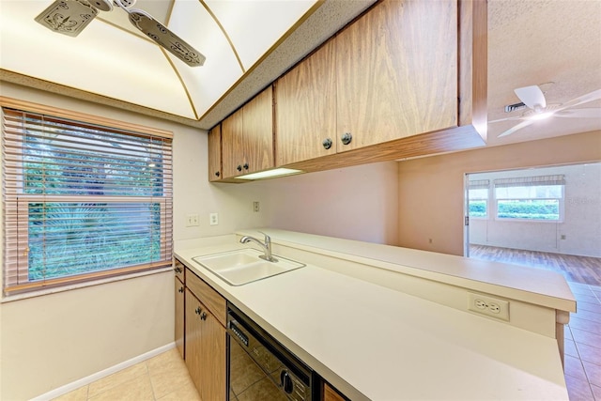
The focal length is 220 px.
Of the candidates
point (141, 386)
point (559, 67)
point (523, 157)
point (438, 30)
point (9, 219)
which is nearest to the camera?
point (438, 30)

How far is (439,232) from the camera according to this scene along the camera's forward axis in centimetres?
480

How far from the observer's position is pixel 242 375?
38.0 inches

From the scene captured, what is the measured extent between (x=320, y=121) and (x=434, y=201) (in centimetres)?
481

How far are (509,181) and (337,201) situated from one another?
19.7ft

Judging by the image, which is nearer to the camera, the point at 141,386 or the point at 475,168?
the point at 141,386

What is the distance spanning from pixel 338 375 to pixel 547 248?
8.20 meters

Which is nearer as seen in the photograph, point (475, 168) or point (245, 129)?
point (245, 129)

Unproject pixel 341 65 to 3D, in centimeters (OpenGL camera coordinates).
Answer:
(17, 56, -91)

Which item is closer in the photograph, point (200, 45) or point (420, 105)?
point (420, 105)

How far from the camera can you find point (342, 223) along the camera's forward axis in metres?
3.37

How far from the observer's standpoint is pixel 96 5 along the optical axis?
2.55 ft

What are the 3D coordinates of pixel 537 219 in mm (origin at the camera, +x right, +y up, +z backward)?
(6274, -497, -5879)

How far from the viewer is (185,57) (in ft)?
3.46

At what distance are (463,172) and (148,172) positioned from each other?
5294 millimetres

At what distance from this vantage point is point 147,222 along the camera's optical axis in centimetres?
182

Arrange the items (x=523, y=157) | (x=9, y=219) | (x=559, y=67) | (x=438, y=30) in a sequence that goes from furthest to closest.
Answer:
(x=523, y=157), (x=559, y=67), (x=9, y=219), (x=438, y=30)

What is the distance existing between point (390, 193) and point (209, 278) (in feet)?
15.0

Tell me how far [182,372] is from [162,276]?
749mm

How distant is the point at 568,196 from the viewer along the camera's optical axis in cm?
537

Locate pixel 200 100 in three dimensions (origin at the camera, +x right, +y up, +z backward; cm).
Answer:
(-76, 76, -170)

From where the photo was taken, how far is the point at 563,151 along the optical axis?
364cm

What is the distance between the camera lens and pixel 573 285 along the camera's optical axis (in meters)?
3.57
